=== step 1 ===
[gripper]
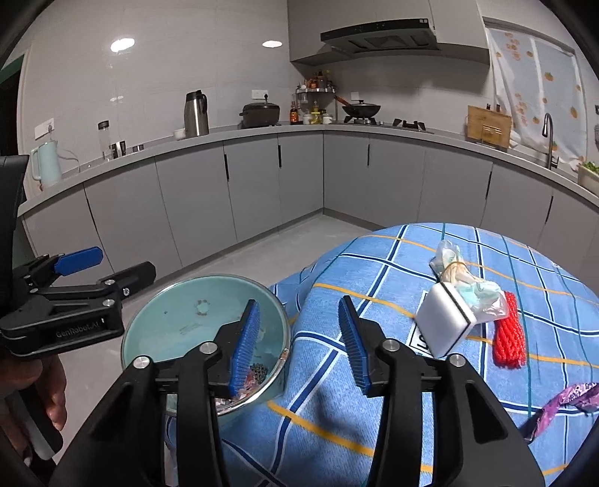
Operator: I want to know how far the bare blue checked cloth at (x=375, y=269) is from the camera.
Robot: 11.7 in
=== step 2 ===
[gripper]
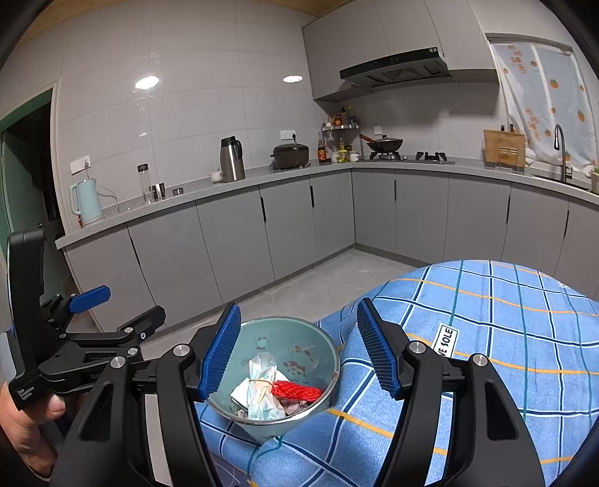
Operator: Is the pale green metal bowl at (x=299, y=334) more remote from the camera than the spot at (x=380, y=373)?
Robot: Yep
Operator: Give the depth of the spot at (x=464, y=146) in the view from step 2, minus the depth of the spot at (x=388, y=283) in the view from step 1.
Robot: 42.9 in
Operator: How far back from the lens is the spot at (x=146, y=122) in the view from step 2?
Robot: 48.5 in
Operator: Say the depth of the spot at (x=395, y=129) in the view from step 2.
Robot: 71.5 in
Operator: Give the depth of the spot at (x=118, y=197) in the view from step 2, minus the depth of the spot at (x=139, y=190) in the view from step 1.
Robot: 13.9 in
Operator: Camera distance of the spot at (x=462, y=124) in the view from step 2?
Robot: 51.0 in
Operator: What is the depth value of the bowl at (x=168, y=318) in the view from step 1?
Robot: 12.1 in
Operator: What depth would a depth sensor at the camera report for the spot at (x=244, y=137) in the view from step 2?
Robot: 68.5 in
